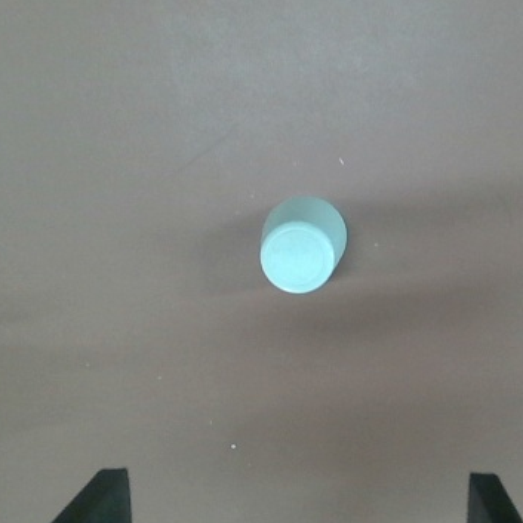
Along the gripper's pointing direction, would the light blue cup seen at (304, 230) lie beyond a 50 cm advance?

Nope

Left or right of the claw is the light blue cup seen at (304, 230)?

Left

